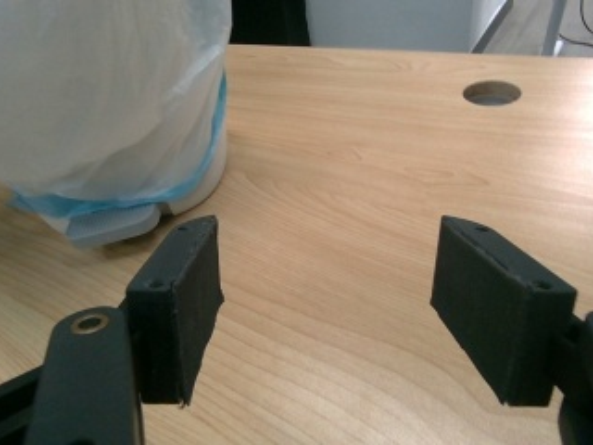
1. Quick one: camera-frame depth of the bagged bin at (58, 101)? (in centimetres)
21.7 centimetres
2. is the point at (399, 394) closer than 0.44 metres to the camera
yes
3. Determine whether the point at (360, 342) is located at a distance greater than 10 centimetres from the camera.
yes
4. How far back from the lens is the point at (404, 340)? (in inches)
8.4 inches
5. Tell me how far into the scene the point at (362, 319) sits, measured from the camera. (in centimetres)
22.7 centimetres
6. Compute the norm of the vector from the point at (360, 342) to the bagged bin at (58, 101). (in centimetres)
21.0 centimetres
